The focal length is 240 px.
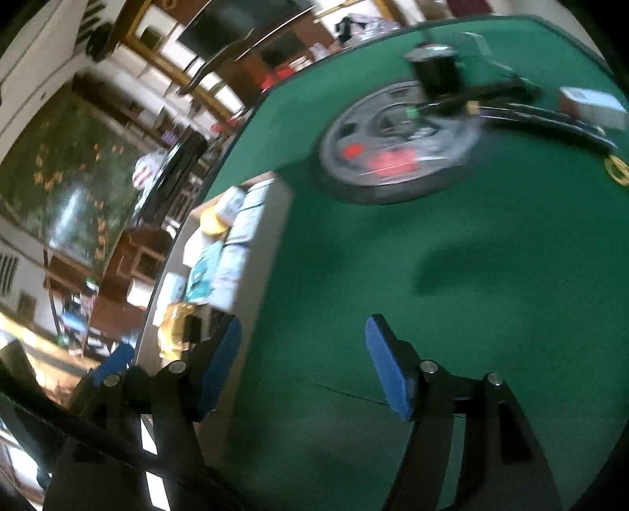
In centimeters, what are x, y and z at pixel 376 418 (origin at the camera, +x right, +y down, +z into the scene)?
(4.4, 9.3, 11.6)

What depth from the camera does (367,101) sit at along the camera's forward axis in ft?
0.853

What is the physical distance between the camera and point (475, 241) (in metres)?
0.123

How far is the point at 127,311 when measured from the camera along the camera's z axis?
212.2 cm

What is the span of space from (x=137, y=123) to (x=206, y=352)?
3.584 metres

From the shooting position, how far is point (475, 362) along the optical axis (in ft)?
0.315

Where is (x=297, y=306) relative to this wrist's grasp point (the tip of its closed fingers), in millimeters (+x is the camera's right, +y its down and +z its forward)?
(-4, 1, 62)

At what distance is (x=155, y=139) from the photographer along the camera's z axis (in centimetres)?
252.9

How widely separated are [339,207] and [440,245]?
9.8 cm

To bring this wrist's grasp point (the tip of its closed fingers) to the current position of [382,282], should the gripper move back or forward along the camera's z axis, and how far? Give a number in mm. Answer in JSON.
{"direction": "forward", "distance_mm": 26}

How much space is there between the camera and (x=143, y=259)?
232.1cm

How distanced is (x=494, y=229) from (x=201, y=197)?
0.498 meters

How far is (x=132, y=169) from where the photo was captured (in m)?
2.350

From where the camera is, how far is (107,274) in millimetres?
2037

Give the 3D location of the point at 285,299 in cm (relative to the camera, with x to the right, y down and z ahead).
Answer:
(-1.3, 3.4, 20.3)

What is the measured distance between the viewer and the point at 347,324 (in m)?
0.158

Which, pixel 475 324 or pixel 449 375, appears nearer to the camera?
pixel 449 375

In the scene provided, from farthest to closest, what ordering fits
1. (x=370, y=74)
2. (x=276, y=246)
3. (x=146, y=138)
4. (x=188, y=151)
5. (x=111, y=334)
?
1. (x=146, y=138)
2. (x=111, y=334)
3. (x=188, y=151)
4. (x=370, y=74)
5. (x=276, y=246)

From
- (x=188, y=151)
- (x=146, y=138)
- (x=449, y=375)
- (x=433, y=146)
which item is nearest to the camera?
(x=449, y=375)

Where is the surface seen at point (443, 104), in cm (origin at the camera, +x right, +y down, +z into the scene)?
(13.1, -14.2, 16.2)

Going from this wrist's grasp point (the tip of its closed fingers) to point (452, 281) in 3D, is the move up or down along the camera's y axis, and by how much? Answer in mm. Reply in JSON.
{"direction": "up", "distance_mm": 23}

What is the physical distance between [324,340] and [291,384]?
4.2 cm

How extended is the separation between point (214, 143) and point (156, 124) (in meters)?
1.765

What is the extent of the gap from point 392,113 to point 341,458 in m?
0.316

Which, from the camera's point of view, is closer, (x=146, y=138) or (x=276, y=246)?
(x=276, y=246)

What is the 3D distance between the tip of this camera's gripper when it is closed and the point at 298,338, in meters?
0.053

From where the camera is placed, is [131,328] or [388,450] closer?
[388,450]
